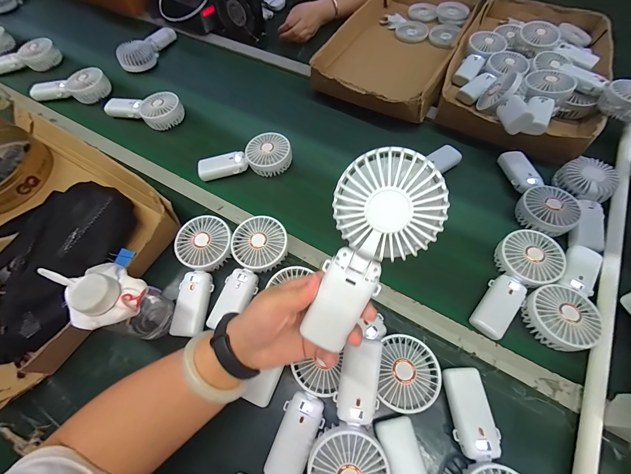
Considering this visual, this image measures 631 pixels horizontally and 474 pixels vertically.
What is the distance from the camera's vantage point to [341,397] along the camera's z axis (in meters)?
0.333

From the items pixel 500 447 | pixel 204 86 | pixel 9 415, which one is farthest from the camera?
pixel 204 86

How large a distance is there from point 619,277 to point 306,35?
836 mm

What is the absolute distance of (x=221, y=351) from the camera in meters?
0.271

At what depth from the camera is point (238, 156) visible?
563mm

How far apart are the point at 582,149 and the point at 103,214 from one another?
2.786 feet

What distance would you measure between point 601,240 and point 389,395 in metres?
0.429

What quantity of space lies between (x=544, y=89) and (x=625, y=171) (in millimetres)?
206

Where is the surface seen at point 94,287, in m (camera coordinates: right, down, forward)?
(-0.239, 0.054, 0.309)

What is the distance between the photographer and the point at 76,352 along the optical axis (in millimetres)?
417

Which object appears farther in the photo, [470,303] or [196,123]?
[196,123]

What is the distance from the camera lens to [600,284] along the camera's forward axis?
423mm

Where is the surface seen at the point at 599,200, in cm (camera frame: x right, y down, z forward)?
(48.9, -6.3, 49.3)

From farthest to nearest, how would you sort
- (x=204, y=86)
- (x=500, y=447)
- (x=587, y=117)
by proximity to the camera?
(x=204, y=86), (x=587, y=117), (x=500, y=447)

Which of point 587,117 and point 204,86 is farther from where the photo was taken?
point 204,86

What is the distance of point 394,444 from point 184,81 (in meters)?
0.936

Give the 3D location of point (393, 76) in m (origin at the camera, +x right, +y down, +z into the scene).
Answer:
(0.220, -0.453, 0.806)

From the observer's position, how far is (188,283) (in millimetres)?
430

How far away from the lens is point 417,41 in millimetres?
773

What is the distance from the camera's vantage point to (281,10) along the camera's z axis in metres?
0.873

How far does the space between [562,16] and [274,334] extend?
104.4 cm

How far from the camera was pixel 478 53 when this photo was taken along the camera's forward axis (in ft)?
2.212

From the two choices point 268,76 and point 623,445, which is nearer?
point 623,445
